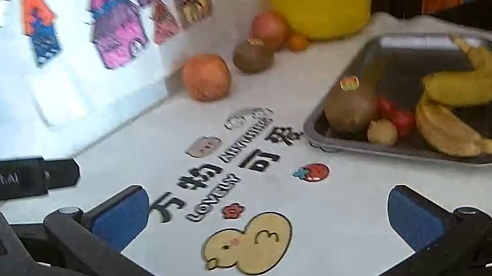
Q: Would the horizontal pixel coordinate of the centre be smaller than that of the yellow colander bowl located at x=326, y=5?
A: yes
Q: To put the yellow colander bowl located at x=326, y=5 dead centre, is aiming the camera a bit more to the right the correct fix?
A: yes
